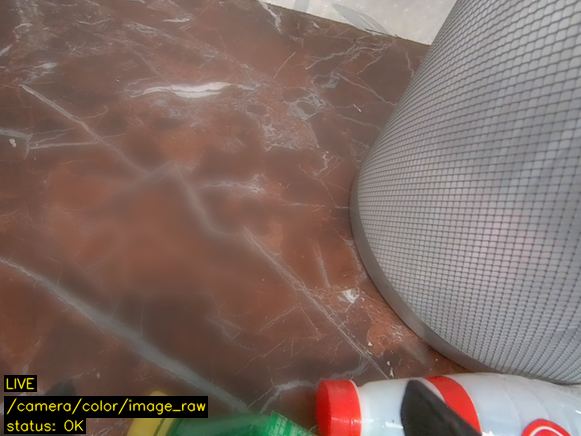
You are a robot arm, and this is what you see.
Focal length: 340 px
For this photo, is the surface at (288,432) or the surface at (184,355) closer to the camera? surface at (288,432)
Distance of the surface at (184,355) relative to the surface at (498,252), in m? 0.188
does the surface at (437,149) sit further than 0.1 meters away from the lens Yes
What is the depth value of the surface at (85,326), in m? 0.190
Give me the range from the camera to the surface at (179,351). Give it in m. 0.202
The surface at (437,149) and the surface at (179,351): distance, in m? 0.193
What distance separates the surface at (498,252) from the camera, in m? 0.207
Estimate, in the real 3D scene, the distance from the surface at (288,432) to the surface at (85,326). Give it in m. 0.130
